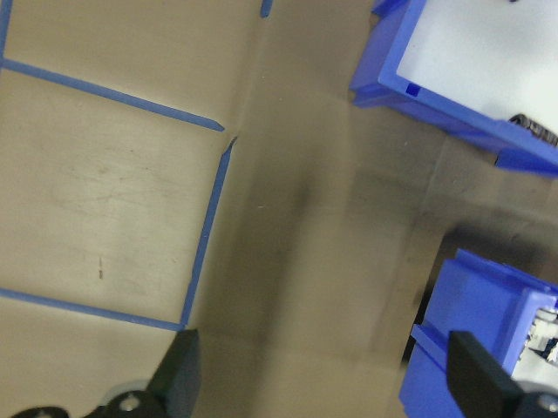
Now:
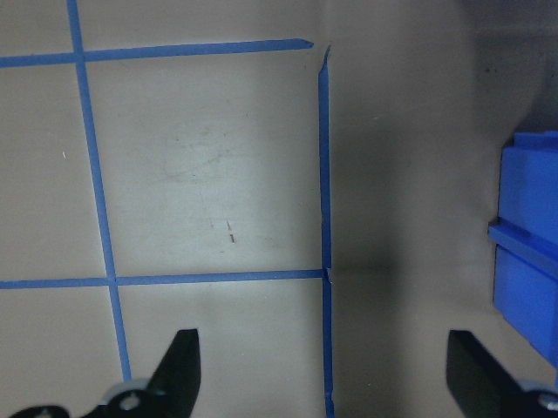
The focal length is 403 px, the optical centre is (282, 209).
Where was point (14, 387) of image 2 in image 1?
out of view
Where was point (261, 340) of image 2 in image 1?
hidden
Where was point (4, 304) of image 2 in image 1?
out of view
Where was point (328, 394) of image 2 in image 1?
out of view
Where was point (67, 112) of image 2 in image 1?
out of view
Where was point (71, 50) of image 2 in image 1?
out of view
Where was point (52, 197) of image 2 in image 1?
out of view
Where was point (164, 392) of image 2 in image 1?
on the gripper
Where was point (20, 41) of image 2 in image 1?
out of view
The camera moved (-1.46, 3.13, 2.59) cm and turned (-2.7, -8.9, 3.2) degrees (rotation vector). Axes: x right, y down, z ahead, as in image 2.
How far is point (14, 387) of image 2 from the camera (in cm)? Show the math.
Same point in image 1: out of view, so can't triangulate
Depth by eye: about 48.9 cm
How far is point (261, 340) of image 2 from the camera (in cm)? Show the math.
Same point in image 1: hidden, so can't triangulate
Depth by eye: about 46.7 cm
